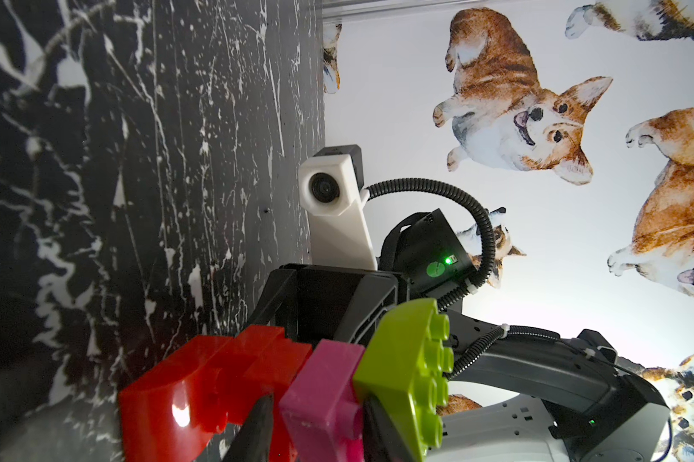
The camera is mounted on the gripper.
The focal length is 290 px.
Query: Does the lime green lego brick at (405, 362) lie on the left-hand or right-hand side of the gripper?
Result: Right.
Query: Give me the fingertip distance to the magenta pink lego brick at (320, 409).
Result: 0.014 m.
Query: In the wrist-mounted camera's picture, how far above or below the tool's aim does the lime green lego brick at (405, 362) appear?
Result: 0.018 m up.
